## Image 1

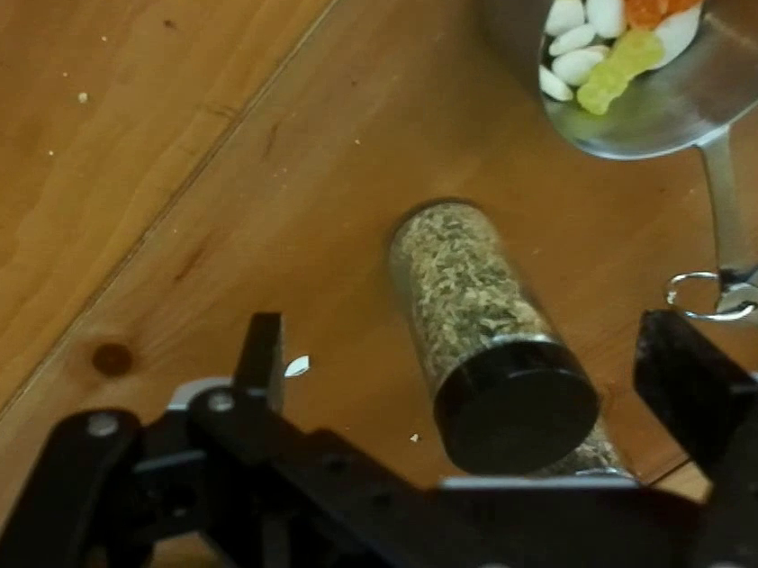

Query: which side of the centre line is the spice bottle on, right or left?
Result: right
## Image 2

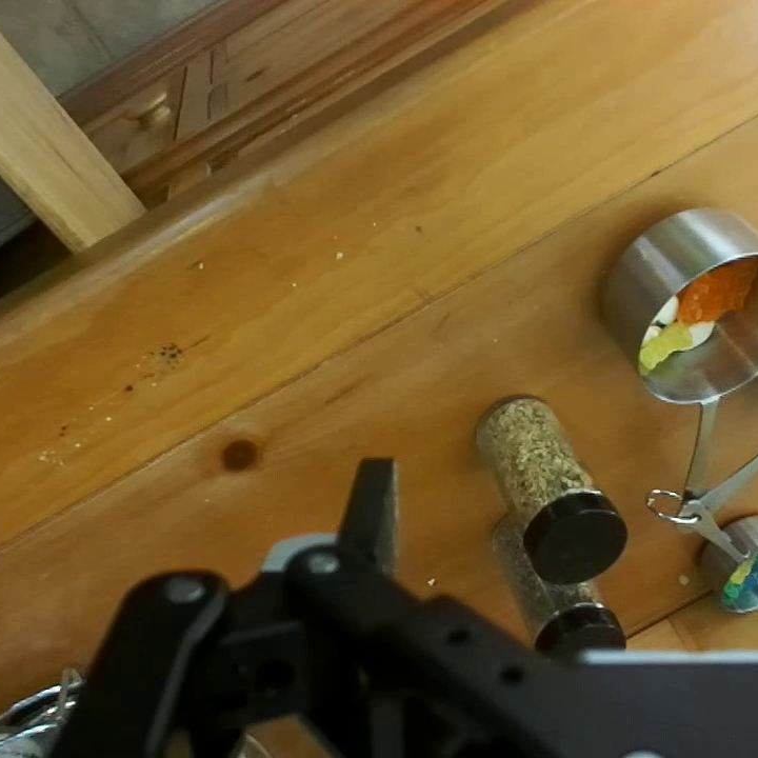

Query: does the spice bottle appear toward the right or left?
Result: right
